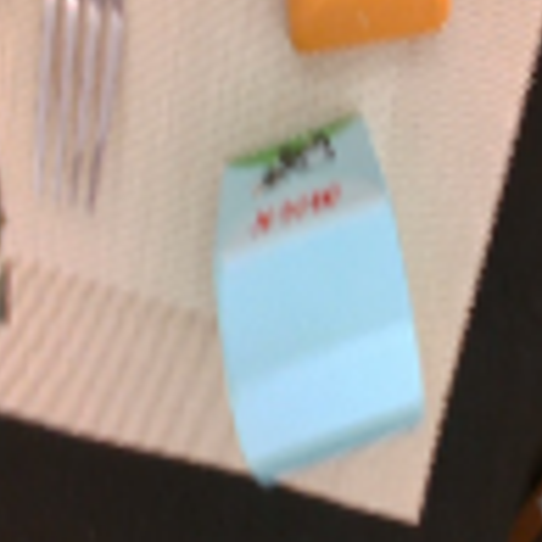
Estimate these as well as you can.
how far is it the surface at x=377, y=466 to the pale blue house-shaped carton at x=315, y=321
Measure in inches. Answer in JSON. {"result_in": 3.5}
Looking at this photo, what's the depth of the pale blue house-shaped carton at x=315, y=321? Measure in inches. Answer in JSON. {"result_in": 7.7}
Work out how far the surface at x=304, y=310 is from the camera's viewpoint. Measure in inches. Answer in JSON. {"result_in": 7.8}
If I'm looking through this camera, how far away is the surface at x=377, y=466? Measure in inches. Answer in JSON. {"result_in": 10.5}
